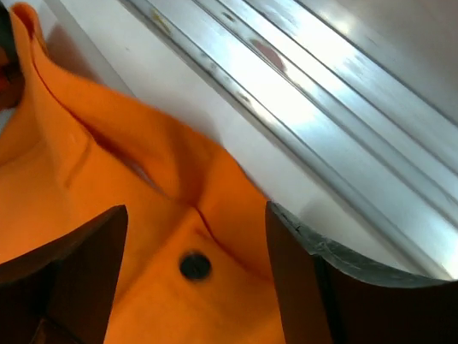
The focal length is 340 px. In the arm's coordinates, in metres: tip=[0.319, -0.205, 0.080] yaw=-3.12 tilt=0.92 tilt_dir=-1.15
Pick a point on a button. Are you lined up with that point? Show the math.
Button: pixel (194, 265)
Spot straight below the gripper: (240, 197)
Gap right in the image ≈ -0.028 m
Gap up in the image ≈ -0.042 m
Image right, in the arm's axes = (cos(yaw), sin(yaw)) = (cos(-3.12), sin(-3.12)) = (-1.000, -0.022)
Image up, in the arm's axes = (-sin(yaw), cos(yaw)) = (0.022, -1.000)
Move = gap right × image right + gap up × image up = -0.028 × (-1.000, -0.022) + (-0.042) × (0.022, -1.000) = (0.027, 0.043) m
Goal = tip + move = (0.319, -0.205) + (0.027, 0.043) = (0.346, -0.162) m
Length of the move = √(0.027² + 0.043²) = 0.051 m
Lined up (within 0.02 m)? 0.051 ≥ 0.02, so no
